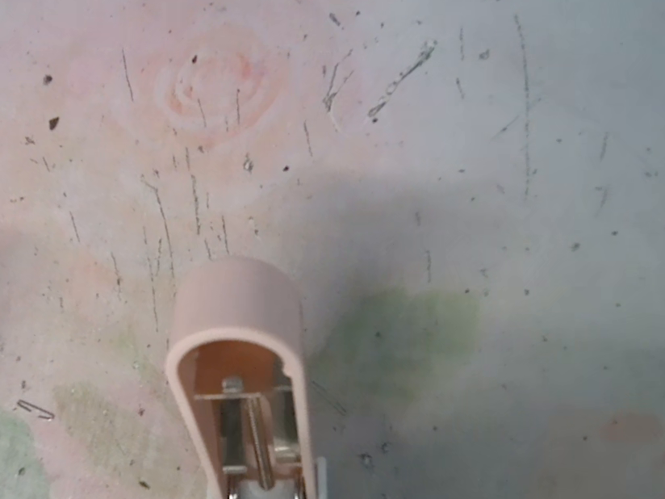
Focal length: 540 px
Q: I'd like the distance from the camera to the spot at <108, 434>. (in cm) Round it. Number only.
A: 14
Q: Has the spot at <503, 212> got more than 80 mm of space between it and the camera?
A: Yes.
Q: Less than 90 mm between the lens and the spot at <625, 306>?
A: No.
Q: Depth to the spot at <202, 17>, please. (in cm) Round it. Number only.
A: 18
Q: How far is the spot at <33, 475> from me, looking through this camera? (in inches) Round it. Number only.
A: 5
